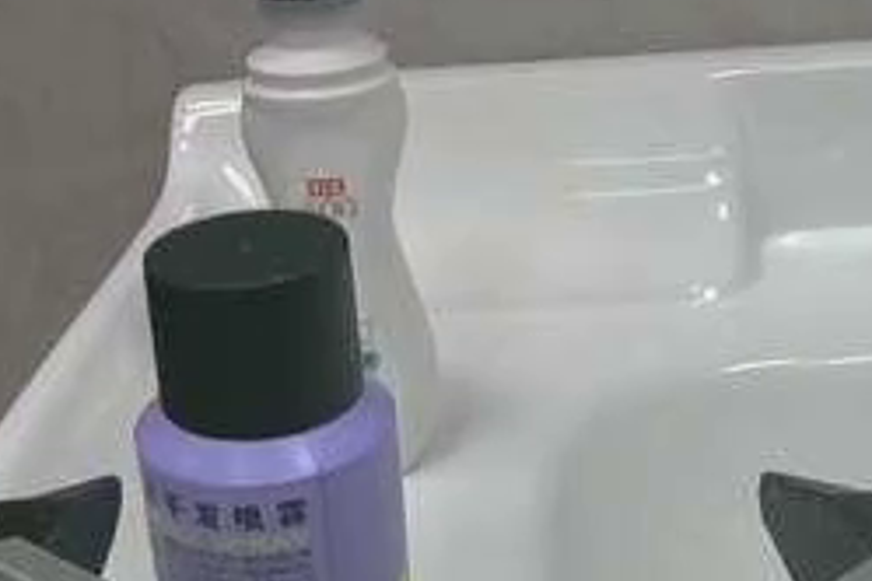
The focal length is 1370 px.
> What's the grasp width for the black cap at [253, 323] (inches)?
Close to 1.3 inches.
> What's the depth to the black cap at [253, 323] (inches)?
Maybe 8.2 inches.
